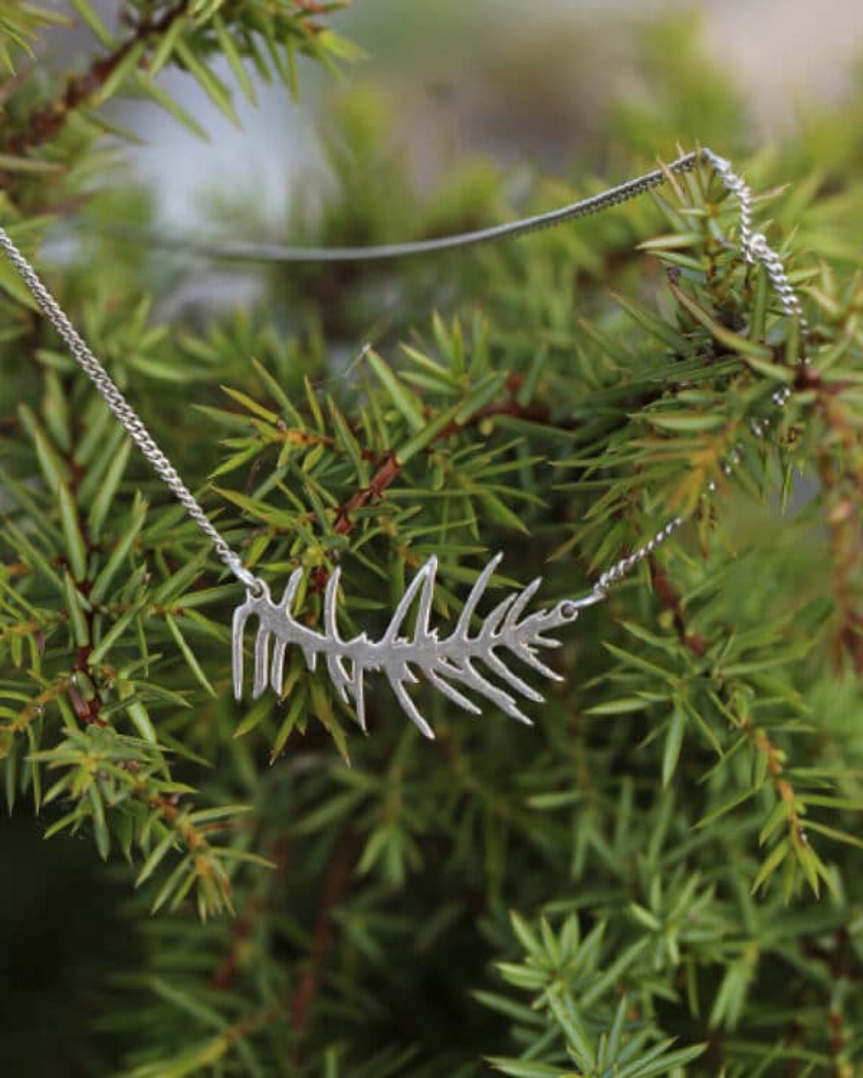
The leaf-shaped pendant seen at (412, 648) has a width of 19 mm.
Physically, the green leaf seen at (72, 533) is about 12 mm in length.
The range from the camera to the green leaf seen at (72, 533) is 217 mm.
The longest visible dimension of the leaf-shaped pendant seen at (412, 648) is 38 mm.
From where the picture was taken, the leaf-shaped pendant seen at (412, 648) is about 206 mm away.
